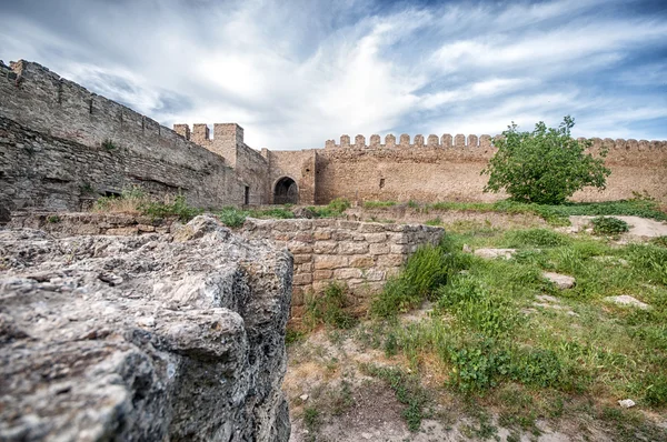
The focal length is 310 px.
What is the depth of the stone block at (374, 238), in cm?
429.7
